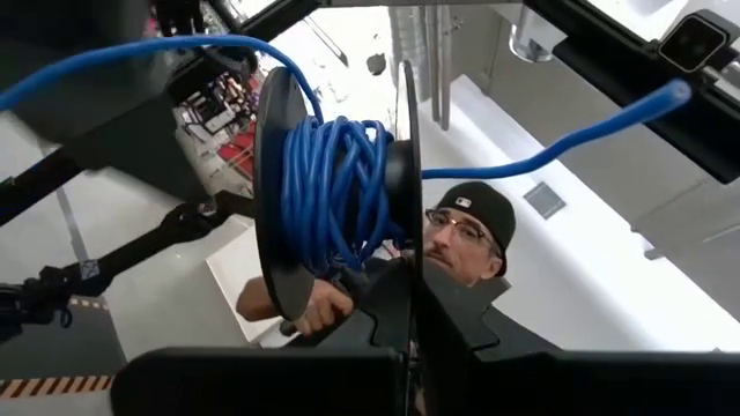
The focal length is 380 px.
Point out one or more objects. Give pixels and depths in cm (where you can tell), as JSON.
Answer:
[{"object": "black cap", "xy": [486, 206]}, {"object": "black spool", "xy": [404, 185], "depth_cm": 10.2}]

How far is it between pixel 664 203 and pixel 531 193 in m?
0.961

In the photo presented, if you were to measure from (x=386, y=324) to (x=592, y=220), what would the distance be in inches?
141.31

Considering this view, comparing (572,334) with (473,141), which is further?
(473,141)

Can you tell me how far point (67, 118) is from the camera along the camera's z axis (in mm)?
126

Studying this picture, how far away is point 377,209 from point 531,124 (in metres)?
3.712

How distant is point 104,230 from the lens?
2583 mm

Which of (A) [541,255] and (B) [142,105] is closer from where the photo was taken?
(B) [142,105]

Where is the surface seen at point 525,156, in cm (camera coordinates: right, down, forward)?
(140.9, -50.2, 343.0)

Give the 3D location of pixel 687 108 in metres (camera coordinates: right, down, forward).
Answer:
(0.337, -0.110, 0.395)

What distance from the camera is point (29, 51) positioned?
12.4 centimetres

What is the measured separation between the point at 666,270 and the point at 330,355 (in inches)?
146.72

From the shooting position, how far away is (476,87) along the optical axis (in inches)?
147.30

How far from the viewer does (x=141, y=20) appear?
0.474 feet

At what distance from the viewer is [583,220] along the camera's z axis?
3153 mm

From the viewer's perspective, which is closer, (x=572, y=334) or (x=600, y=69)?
(x=600, y=69)

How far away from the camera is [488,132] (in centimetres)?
357.8

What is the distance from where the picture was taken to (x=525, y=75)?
312.8cm
